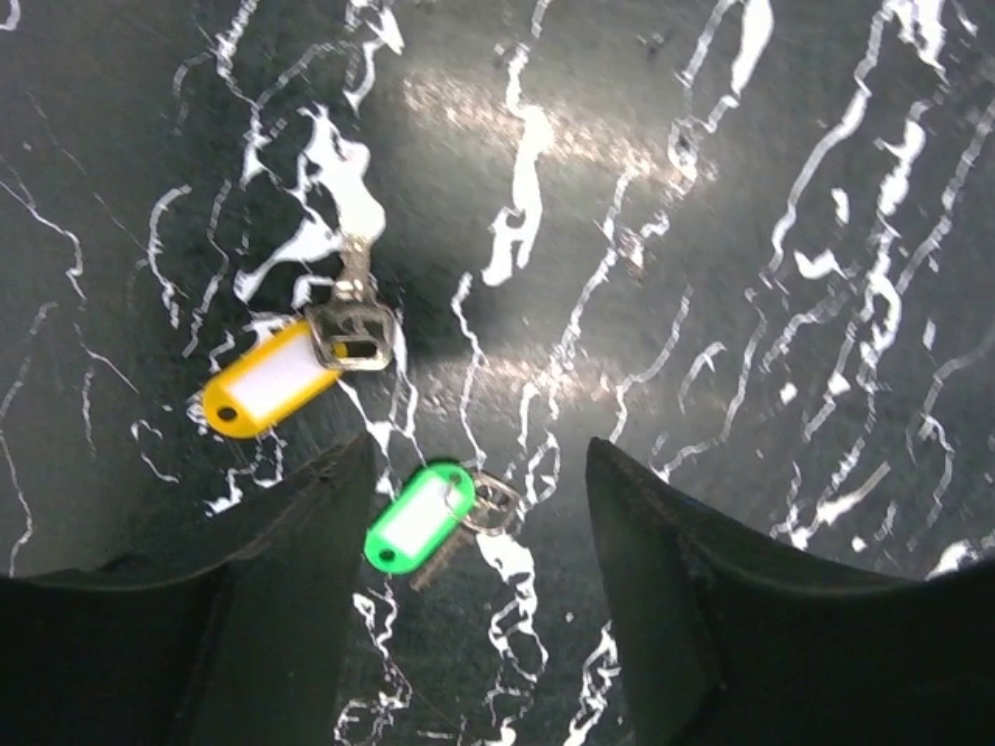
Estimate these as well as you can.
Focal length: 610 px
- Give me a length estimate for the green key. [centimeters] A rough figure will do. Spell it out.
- five centimetres
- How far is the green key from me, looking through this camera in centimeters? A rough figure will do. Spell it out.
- twenty-one centimetres
